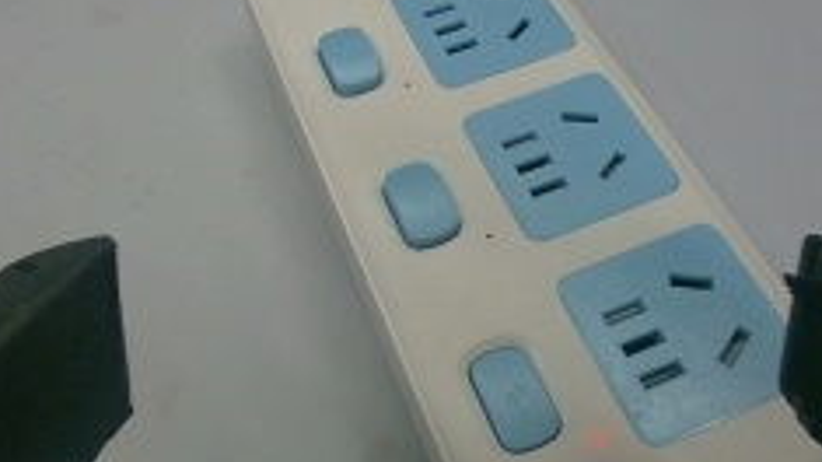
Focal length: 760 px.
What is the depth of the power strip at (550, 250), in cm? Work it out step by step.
True size: about 7.0 cm
Opposite edges: (380, 319), (708, 187)
Apparent size = sqrt((708 - 380)^2 + (319 - 187)^2) = 354 px
Depth = focal length * true size / apparent size = 760 * 7.0 / 354 = 15.0 cm
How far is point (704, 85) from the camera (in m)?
0.20
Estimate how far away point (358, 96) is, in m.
0.17
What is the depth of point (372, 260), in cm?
14.7
